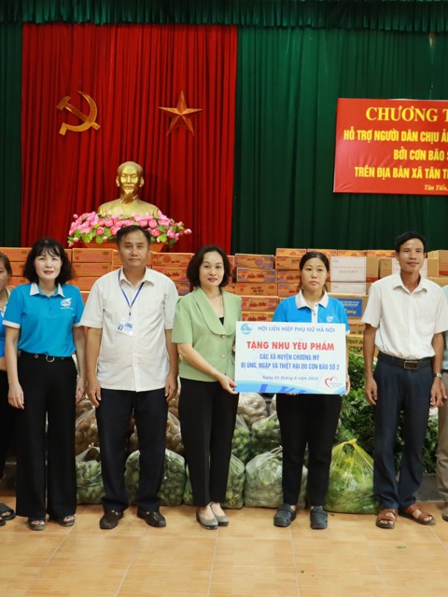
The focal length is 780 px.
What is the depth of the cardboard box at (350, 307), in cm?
729.3
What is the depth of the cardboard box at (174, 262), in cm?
725.8
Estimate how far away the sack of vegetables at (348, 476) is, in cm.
389.6
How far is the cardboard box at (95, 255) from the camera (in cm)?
705.9
